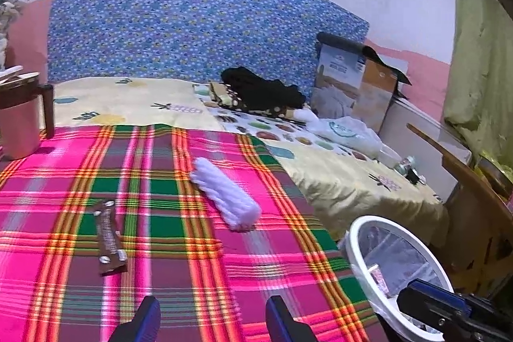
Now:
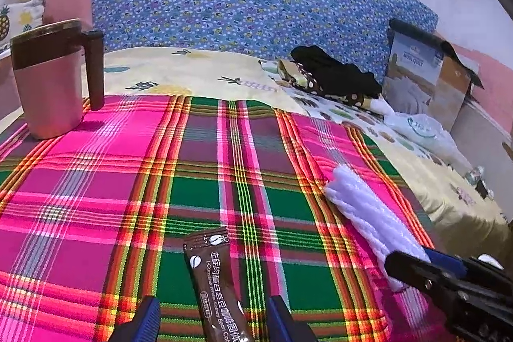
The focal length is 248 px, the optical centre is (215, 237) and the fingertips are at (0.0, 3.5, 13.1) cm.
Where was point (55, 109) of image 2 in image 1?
[23, 138]
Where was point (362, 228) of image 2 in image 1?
[209, 194]
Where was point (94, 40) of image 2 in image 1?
[48, 91]
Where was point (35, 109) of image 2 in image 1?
[9, 137]
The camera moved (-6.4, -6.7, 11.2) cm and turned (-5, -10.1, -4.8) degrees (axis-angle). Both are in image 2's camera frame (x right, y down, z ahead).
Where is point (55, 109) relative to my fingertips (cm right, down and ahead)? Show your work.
In image 1: (23, 138)
Lens distortion: too large to triangulate
Estimated depth ≈ 20.1 cm
Right of the camera ≈ -17.4 cm
Down from the camera ≈ -13.9 cm
Offset = (right, down, depth) - fingertips = (-17.4, -13.9, 20.1) - (0.0, 3.5, 13.1) = (-17.4, -17.4, 7.0) cm
Between the fingers? no
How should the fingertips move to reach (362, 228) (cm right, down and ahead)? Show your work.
In image 1: (209, 194)
Lens distortion: too large to triangulate
Estimated depth ≈ 16.7 cm
Right of the camera ≈ 11.4 cm
Down from the camera ≈ -0.7 cm
Offset = (right, down, depth) - fingertips = (11.4, -0.7, 16.7) - (0.0, 3.5, 13.1) = (11.4, -4.2, 3.6) cm
Between the fingers? no
